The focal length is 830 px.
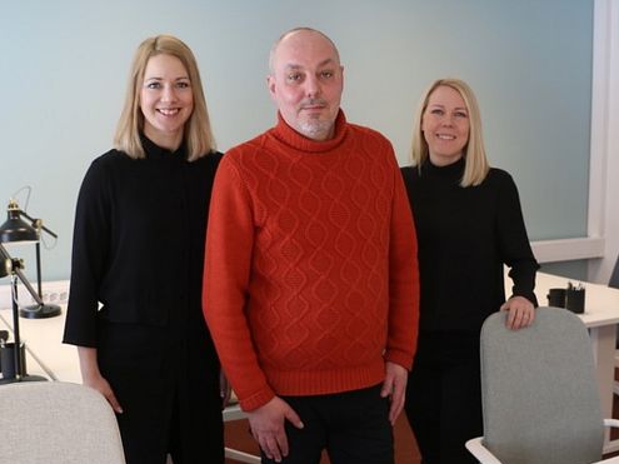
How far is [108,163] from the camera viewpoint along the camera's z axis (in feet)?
6.59

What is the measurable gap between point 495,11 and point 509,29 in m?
0.13

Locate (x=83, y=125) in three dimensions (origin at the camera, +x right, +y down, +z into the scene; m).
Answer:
(-1.01, -0.47, 3.70)

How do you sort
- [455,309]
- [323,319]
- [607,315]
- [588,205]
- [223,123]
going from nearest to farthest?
[323,319] → [455,309] → [607,315] → [223,123] → [588,205]

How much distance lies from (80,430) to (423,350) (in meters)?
1.12

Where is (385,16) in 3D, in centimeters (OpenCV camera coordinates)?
(40, -113, 437)

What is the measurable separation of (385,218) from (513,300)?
461 millimetres

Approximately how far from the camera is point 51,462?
4.96ft

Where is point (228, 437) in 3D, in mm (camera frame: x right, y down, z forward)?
(-382, 964, 3897)

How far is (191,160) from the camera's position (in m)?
2.10

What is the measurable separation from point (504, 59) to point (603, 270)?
1.45 metres

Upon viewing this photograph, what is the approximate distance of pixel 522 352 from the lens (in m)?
2.12

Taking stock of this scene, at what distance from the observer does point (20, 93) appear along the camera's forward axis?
11.7 ft

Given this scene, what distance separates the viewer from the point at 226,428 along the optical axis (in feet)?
13.1

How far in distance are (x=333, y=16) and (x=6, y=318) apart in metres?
2.16

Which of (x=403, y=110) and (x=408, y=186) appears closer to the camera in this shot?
(x=408, y=186)

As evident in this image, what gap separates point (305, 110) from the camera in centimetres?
186

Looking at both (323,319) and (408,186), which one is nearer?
(323,319)

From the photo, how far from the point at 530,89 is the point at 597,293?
1.61 metres

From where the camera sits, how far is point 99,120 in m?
3.73

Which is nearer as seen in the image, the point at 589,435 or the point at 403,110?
the point at 589,435

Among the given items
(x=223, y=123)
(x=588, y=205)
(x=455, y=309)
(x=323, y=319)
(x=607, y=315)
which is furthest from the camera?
(x=588, y=205)

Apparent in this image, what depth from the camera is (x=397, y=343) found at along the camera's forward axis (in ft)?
6.88
